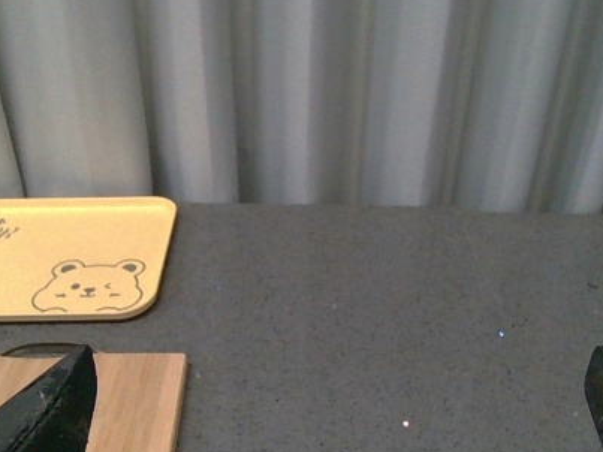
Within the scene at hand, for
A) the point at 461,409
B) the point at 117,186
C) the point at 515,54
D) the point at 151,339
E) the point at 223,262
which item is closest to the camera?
the point at 461,409

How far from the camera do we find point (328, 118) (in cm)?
73.6

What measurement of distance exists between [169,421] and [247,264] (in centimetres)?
24.3

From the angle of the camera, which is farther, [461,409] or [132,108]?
[132,108]

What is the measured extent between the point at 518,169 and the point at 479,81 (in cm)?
12.0

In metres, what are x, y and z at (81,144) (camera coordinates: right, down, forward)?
(-0.267, -0.099, 0.713)

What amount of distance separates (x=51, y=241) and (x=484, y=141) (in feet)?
1.761

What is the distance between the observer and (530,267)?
64.2 cm

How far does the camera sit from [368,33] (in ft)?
2.302

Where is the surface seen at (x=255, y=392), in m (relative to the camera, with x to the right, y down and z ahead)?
(-0.037, 0.134, 0.477)

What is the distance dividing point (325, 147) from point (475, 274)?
9.67 inches

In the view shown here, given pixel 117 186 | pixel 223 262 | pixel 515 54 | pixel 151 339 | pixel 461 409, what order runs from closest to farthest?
pixel 461 409 < pixel 151 339 < pixel 223 262 < pixel 515 54 < pixel 117 186

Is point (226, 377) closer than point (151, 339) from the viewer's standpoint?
Yes

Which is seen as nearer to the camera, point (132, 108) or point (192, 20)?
point (192, 20)

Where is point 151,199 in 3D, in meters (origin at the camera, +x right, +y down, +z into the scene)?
(-0.188, -0.033, 0.741)

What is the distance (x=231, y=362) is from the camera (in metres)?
0.507

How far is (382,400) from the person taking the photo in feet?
1.547

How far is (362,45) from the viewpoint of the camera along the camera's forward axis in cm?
70.9

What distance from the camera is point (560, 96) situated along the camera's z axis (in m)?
0.718

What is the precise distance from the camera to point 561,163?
769 mm

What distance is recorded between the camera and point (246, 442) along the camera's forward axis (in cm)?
43.3

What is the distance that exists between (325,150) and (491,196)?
22.5cm

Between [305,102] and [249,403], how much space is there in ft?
1.232
